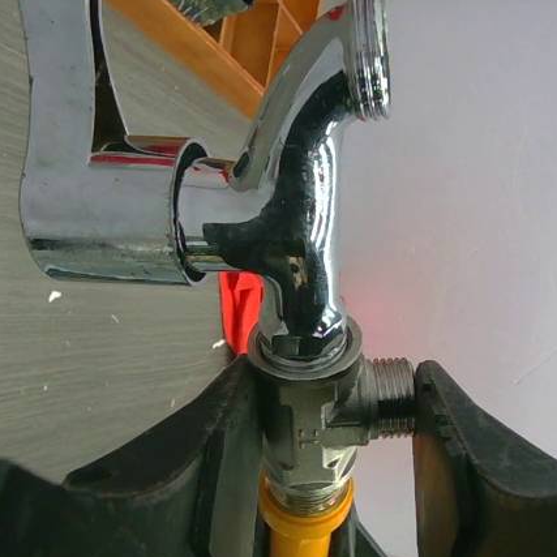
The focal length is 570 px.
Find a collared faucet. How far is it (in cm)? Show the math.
Location: (144, 211)
Edges: (24, 178), (337, 178)
Apparent span = 337 - 24 = 313 px
Actual span ≈ 5.6 cm
Distance from the camera = focal length * actual span / apparent span = 570 * 5.6 / 313 = 10.2 cm
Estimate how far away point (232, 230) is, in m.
0.10
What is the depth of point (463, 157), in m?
0.82
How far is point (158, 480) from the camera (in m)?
0.07
